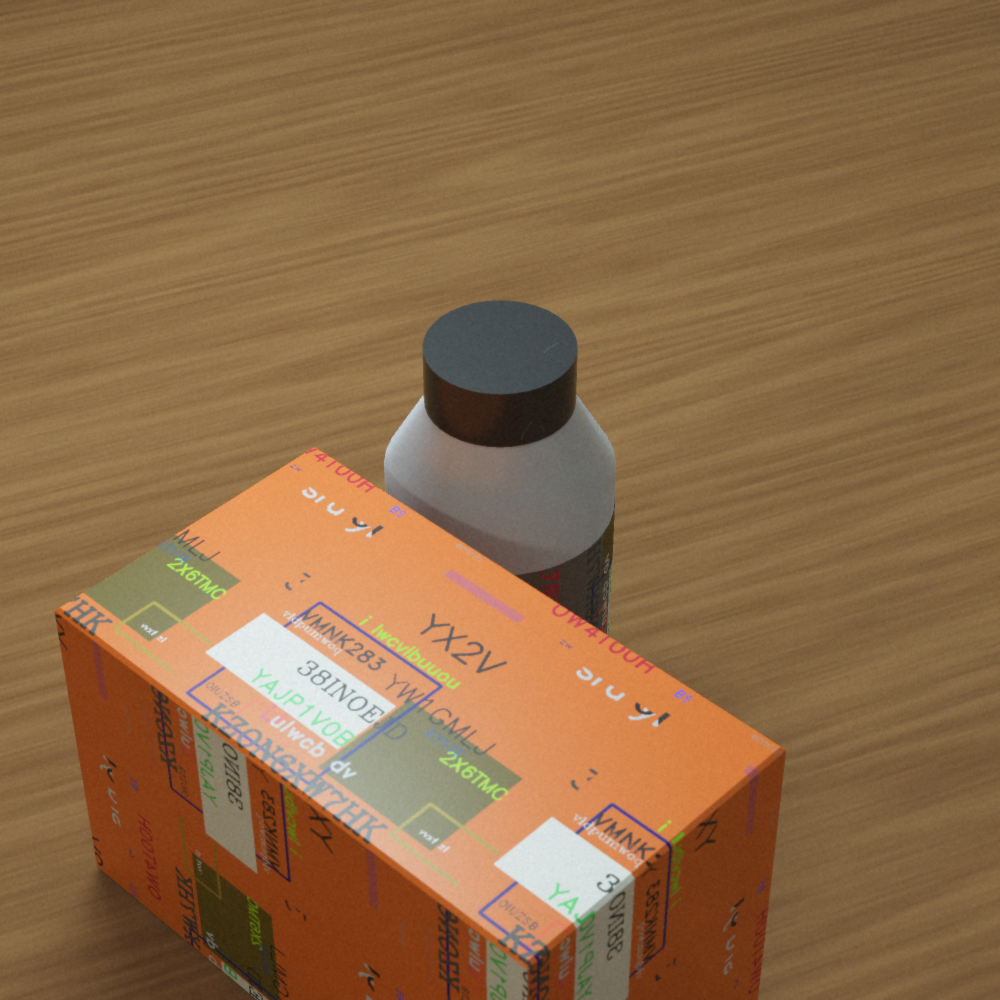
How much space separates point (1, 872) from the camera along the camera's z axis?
486mm

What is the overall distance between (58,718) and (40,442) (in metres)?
0.10

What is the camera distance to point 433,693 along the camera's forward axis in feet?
1.39

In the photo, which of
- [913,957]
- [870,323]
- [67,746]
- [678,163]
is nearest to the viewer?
[913,957]

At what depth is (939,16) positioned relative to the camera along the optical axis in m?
0.75

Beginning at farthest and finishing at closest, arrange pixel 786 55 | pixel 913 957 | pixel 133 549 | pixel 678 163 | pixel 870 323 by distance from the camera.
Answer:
1. pixel 786 55
2. pixel 678 163
3. pixel 870 323
4. pixel 133 549
5. pixel 913 957

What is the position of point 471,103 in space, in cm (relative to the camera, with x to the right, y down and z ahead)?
(-0.8, -11.8, 71.0)

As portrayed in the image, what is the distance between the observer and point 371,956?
415 mm

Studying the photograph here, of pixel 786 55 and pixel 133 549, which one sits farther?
pixel 786 55

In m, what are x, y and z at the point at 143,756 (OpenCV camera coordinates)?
(-0.066, 0.047, 0.443)

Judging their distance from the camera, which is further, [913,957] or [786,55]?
[786,55]

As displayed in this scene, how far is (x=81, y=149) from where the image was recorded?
0.69 meters

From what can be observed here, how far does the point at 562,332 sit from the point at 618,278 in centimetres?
18.0

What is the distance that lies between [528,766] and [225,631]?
0.210 ft

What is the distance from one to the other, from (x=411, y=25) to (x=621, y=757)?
0.39 m

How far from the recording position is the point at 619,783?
15.99 inches

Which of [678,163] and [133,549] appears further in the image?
[678,163]

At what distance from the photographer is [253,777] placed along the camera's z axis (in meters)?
0.41

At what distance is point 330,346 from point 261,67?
0.468ft

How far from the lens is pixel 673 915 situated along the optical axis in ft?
1.34

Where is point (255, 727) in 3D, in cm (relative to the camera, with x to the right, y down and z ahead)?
(-4.3, 4.0, 41.6)

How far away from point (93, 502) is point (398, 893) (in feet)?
0.67

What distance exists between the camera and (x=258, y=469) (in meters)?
0.58
